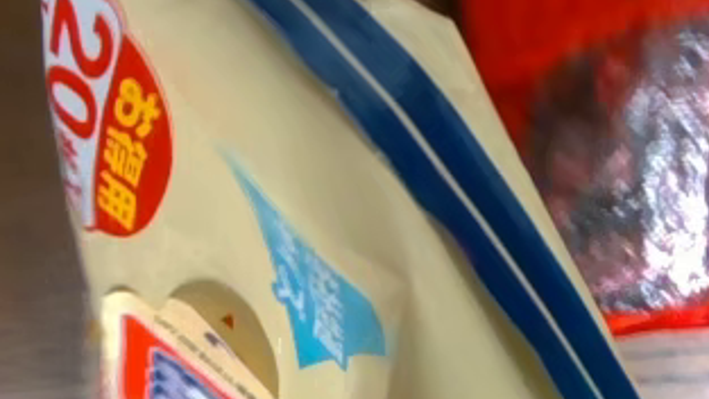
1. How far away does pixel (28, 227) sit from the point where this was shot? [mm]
Looks like 225 mm.
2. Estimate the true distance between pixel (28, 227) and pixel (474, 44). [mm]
Approximately 143 mm.
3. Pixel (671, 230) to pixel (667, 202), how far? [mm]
Around 8 mm.
